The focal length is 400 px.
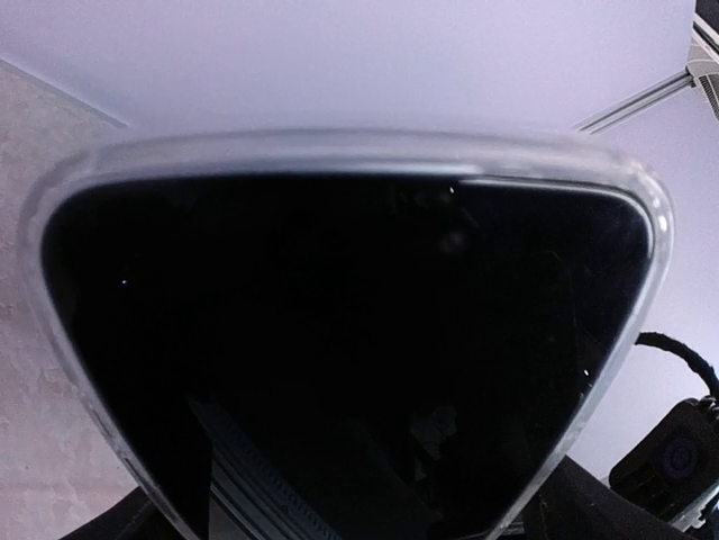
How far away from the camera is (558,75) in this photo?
59.8 cm

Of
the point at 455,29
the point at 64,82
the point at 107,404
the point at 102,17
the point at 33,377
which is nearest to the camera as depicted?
the point at 107,404

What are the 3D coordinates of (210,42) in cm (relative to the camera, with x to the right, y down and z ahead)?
(-17.9, -27.2, 39.6)

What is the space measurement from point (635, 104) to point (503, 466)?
0.957 metres

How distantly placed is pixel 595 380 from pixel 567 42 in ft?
2.251

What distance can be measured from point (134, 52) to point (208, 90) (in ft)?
0.381

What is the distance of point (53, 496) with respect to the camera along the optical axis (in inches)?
7.52

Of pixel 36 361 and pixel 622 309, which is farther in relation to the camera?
pixel 36 361

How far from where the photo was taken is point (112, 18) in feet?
1.039

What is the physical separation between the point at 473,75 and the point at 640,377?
2.059 feet

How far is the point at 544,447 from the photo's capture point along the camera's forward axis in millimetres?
69

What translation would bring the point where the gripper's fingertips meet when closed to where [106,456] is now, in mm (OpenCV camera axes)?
(-204, 97, 153)

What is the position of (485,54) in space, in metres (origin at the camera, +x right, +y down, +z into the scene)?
(0.192, -0.331, 0.528)

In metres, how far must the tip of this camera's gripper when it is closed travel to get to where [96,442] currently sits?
0.273

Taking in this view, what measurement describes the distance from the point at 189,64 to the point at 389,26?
25.9 cm

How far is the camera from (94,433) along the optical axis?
24.8 cm

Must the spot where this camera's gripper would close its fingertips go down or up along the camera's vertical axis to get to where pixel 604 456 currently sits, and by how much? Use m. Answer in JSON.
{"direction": "down", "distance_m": 0.310}

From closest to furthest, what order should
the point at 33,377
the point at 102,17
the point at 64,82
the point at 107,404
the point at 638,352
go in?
the point at 107,404, the point at 33,377, the point at 102,17, the point at 64,82, the point at 638,352

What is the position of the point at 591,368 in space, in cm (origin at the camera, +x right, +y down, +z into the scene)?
(4.1, 1.7, 6.1)

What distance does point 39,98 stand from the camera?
308mm

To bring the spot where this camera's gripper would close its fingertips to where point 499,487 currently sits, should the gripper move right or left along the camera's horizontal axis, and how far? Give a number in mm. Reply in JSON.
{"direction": "right", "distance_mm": 29}

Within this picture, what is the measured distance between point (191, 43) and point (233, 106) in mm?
119

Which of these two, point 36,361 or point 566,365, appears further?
point 36,361

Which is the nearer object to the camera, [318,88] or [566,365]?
[566,365]

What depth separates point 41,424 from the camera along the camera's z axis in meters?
0.211

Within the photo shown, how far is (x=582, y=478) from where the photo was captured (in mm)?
64

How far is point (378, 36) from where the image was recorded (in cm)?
46.1
